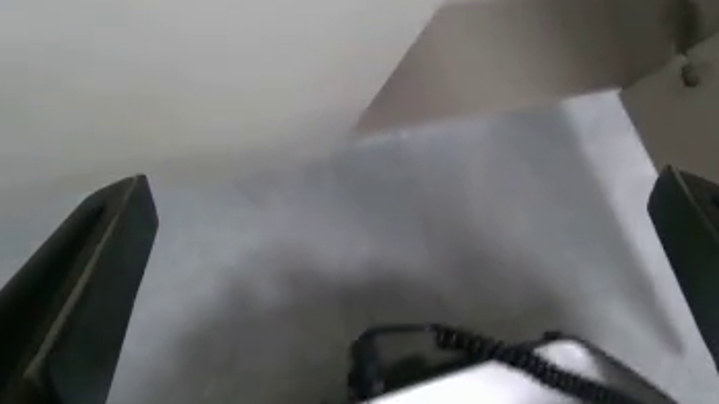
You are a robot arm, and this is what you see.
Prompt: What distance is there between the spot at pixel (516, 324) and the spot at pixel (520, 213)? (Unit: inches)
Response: ~5.7 in

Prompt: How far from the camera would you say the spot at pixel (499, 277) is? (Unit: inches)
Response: ~33.9 in

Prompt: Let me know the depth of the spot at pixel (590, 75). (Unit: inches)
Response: ~25.1 in

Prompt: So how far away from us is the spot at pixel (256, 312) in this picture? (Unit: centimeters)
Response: ~76.0 cm

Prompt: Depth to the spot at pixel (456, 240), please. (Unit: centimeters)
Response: ~85.2 cm

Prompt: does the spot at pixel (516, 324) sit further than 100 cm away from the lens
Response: no

